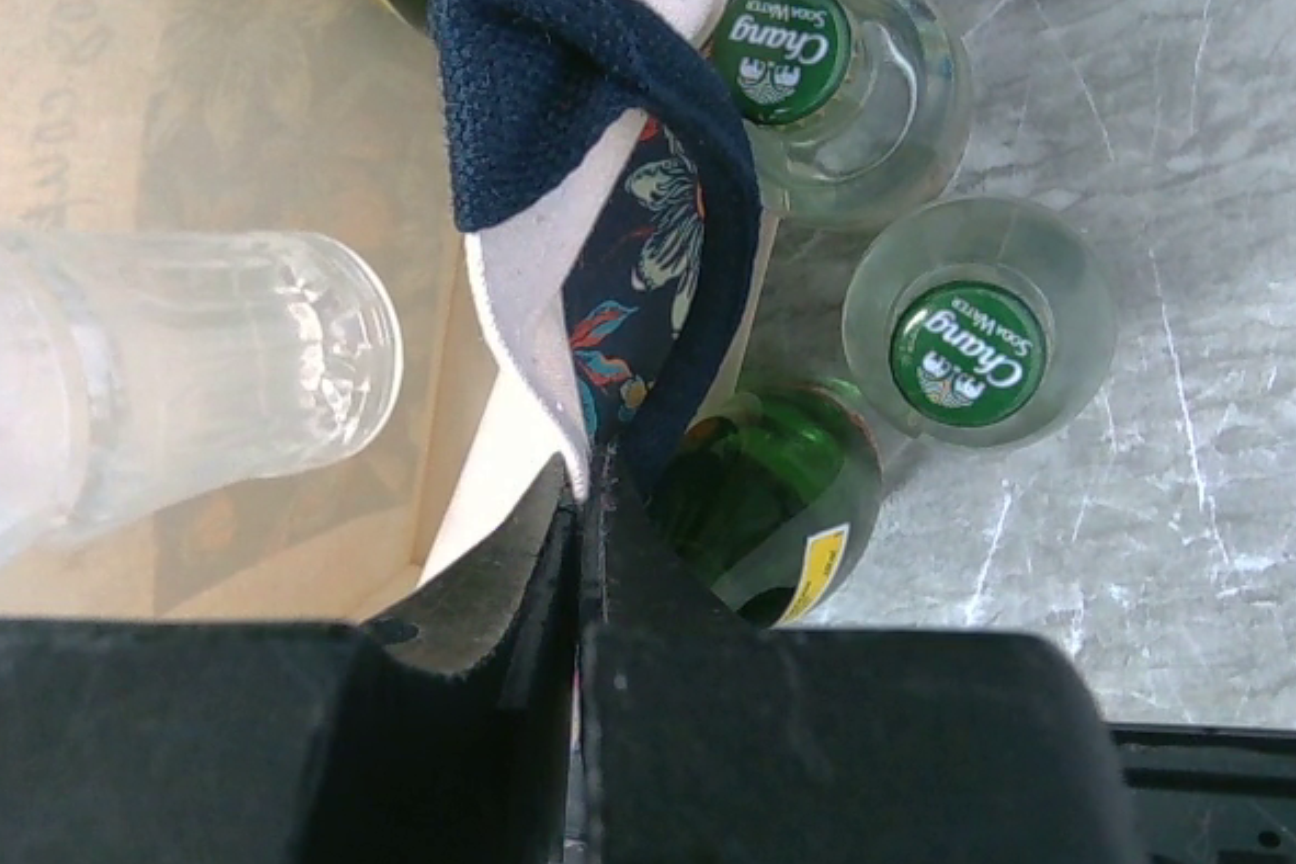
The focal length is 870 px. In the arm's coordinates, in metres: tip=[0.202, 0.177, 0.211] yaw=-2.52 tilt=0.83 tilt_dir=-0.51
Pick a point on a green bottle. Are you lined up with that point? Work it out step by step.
Green bottle: at (768, 498)
Spot straight below the gripper: (831, 345)
Error right in the picture ~ 0.006 m, ignoring height (the point only appears left of the landing spot because of the viewpoint)
Error up in the picture ~ -0.030 m
Picture right, in the arm's axes = (cos(yaw), sin(yaw)) = (cos(-2.52), sin(-2.52)) = (-0.813, -0.582)
Picture up, in the arm's axes = (-sin(yaw), cos(yaw)) = (0.582, -0.813)
Move = error right * picture right + error up * picture up = 0.006 * (-0.813, -0.582) + (-0.030) * (0.582, -0.813) = (-0.022, 0.021) m
Target = tip + move = (0.202, 0.177) + (-0.022, 0.021) = (0.180, 0.198) m
Distance to move = sqrt((-0.022)**2 + 0.021**2) = 0.030 m
Lined up (within 0.02 m)? 0.030 >= 0.02, so no
